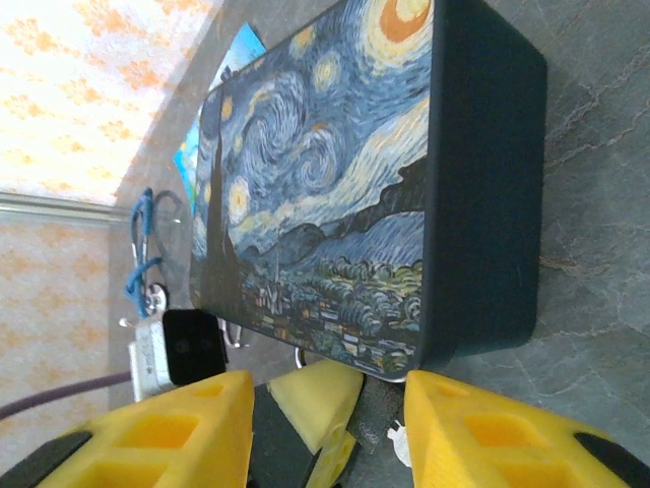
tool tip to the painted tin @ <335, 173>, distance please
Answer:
approx 3.0 inches
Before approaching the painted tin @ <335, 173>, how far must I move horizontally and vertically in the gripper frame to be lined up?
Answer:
right 0.1 inches, then up 1.3 inches
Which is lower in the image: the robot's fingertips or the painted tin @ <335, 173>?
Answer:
the robot's fingertips
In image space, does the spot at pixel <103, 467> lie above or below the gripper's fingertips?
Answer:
below
